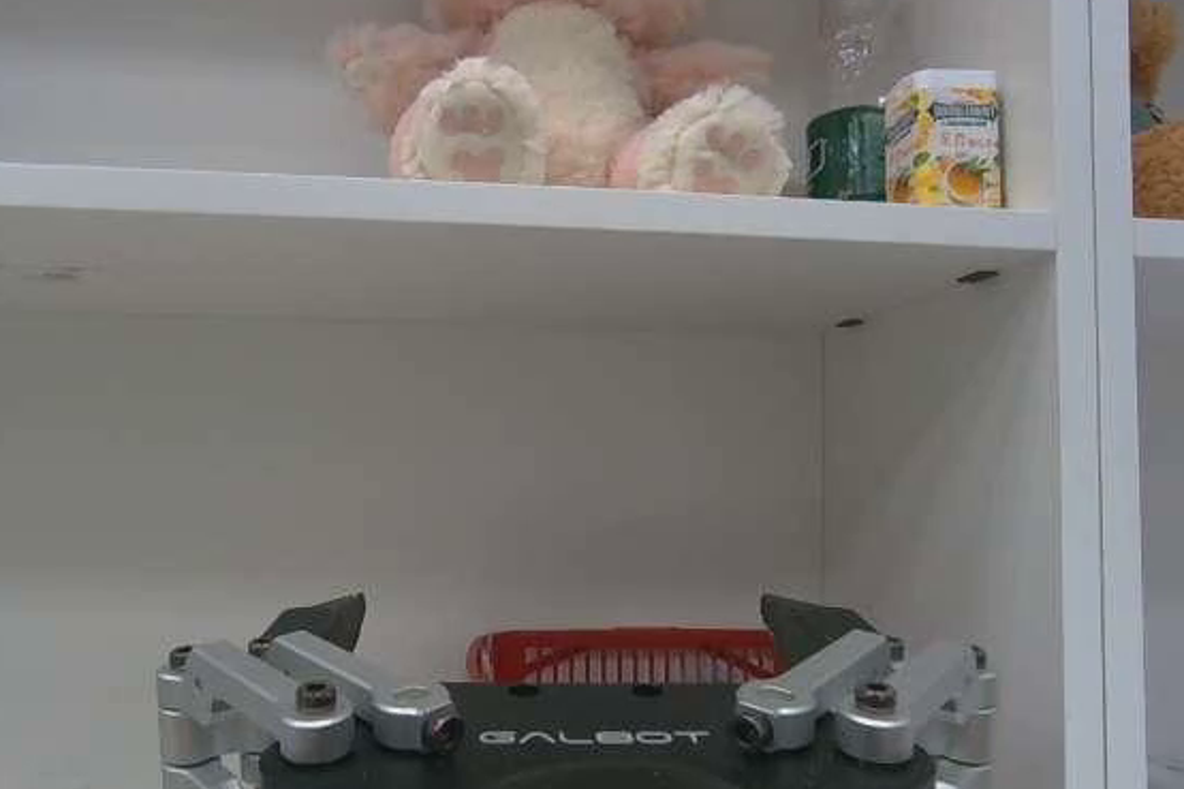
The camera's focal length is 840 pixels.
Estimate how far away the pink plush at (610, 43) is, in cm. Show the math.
True span ≈ 23.3 cm
Endpoints: (348, 31), (755, 50)
Span in pixels = √((755 - 348)² + (50 - 31)²) = 407 px
Depth = focal length × true span / span in pixels = 840 × 23.3 / 407 = 48.1 cm
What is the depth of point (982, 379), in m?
0.421
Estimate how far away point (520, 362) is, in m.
0.583
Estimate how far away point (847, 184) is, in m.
0.465
